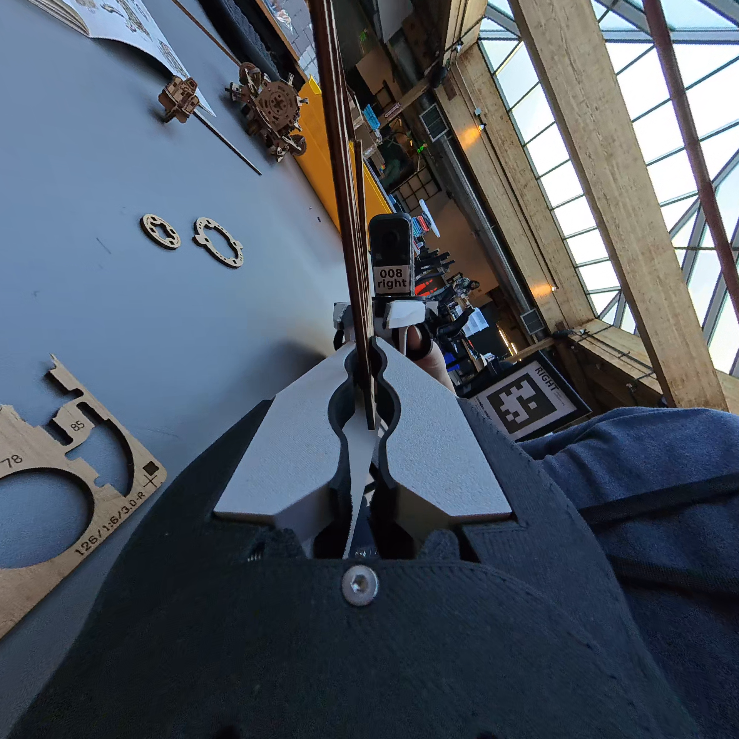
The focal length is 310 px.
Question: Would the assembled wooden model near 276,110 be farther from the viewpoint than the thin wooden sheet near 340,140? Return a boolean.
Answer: true

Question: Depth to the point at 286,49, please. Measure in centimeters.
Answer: about 242.4 centimeters

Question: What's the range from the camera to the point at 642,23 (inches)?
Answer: about 158.6 inches

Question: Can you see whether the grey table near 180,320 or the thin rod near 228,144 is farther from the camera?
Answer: the thin rod

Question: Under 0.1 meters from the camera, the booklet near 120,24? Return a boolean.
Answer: false

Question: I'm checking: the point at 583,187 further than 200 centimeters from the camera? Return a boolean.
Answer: true

